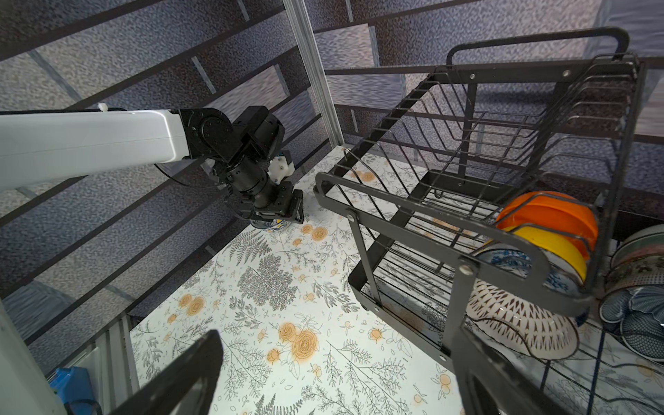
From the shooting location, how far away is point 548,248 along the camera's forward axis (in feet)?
0.851

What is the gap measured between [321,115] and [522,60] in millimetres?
524

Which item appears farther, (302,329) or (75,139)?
(302,329)

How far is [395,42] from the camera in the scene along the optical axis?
48.6 centimetres

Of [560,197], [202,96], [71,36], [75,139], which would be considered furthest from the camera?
[202,96]

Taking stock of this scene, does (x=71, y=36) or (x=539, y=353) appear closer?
(x=539, y=353)

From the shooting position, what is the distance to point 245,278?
1.684ft

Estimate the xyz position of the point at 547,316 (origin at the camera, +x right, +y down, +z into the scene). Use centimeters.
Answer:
(25.5, 12.0, 27.9)

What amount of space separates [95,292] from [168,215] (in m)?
0.196

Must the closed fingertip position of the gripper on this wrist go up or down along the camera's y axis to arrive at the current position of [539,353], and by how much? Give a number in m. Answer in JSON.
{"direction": "down", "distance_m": 0.110}

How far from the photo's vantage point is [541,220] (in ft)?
1.006

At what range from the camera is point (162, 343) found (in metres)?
0.463

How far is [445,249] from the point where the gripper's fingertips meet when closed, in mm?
95

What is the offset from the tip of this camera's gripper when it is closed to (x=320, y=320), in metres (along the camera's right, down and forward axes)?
(-0.025, 0.130, 0.307)

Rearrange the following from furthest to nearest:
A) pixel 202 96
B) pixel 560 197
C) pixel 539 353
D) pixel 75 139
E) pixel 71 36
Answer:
pixel 202 96, pixel 71 36, pixel 560 197, pixel 539 353, pixel 75 139

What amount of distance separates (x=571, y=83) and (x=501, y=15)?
0.587ft

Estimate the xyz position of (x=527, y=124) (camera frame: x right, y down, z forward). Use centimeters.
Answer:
(34.5, -14.1, 41.6)

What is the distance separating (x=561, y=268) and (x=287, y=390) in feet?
1.246

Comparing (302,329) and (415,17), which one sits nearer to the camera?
(302,329)

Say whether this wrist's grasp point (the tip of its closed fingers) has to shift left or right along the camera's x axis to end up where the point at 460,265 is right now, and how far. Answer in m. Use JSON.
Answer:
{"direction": "right", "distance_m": 0.078}

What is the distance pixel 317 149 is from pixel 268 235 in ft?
1.141

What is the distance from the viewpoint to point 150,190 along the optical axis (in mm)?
499

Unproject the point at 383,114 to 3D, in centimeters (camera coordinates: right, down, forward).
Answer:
(13.0, -23.7, 62.4)

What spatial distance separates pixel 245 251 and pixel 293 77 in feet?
1.512

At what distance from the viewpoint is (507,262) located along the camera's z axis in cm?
26.6

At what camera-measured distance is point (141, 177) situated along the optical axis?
1.582 feet

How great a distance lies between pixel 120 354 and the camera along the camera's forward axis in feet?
1.555
